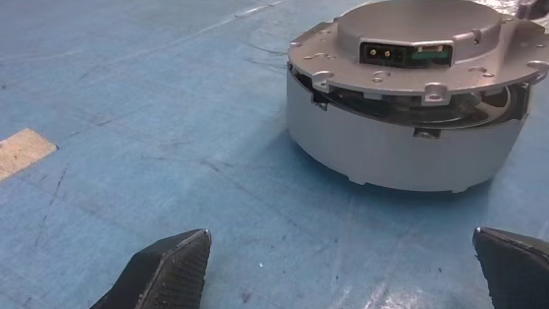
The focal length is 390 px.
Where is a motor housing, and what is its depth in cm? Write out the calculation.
Location: (408, 151)
Edges: (287, 123), (548, 70)
Size in pixels = sqrt((548 - 287)^2 + (123 - 70)^2) = 266 px
Physical size: about 8.2 cm
Depth = focal length * physical size / size in pixels = 390 * 8.2 / 266 = 12.0 cm
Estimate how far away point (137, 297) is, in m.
0.066
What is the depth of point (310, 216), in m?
0.130
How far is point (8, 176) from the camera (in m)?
0.139
